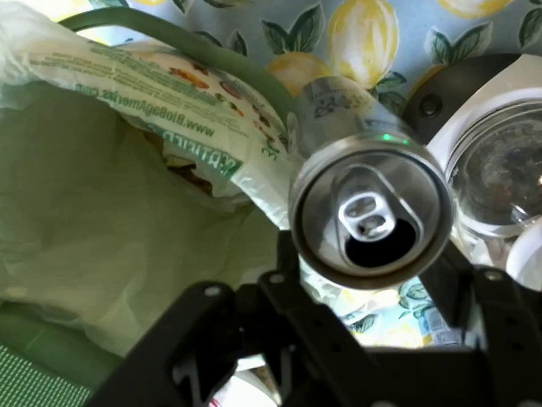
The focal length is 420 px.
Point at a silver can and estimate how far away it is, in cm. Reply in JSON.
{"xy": [370, 211], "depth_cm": 13.7}
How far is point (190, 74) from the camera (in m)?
0.326
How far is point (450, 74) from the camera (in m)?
0.399
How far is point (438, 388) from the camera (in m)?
0.085
